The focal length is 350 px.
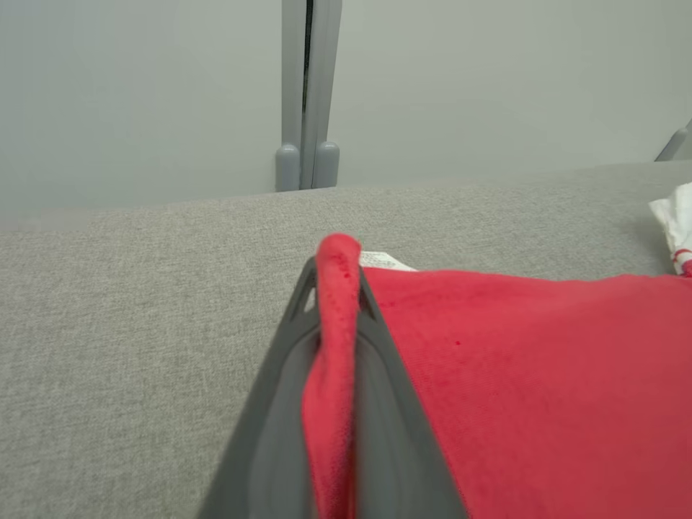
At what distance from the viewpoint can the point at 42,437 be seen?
0.12 m

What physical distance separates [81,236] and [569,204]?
1.136ft

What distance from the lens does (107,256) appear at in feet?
0.60

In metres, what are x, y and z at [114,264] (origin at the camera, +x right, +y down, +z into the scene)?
(-0.124, 0.003, 0.179)

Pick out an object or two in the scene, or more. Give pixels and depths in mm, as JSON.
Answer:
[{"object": "grey post", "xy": [307, 93], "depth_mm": 515}]

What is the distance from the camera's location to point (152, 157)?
49.1 centimetres

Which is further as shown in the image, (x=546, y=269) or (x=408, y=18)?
(x=408, y=18)

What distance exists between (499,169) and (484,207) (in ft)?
1.81

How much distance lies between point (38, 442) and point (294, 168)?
51.3cm

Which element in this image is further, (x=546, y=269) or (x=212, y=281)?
(x=546, y=269)

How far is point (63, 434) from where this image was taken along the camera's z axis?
0.12 m

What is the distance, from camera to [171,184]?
53.1 cm

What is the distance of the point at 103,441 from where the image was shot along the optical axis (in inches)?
4.62

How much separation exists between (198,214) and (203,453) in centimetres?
15.2

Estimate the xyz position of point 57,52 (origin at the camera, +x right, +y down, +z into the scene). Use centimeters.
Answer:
(-33.6, -24.3, 36.5)

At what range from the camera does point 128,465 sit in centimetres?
11.4

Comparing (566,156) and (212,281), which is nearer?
(212,281)

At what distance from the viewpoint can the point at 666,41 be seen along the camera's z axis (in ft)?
2.20
